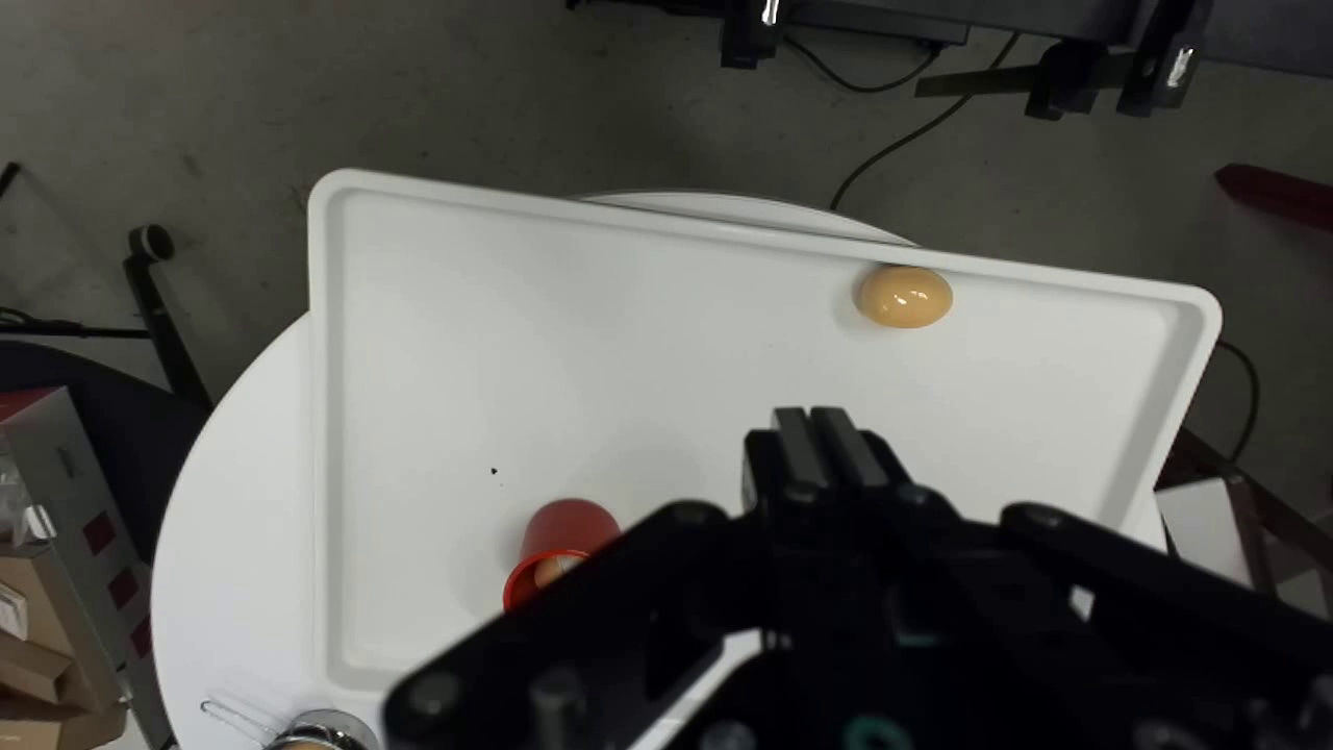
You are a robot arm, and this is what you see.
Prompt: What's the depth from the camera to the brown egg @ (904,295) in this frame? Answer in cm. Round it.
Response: 54

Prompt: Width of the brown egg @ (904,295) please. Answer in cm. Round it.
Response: 4

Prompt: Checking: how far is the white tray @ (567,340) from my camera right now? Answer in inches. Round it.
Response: 23

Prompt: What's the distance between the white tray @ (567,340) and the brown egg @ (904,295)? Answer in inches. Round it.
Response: 10

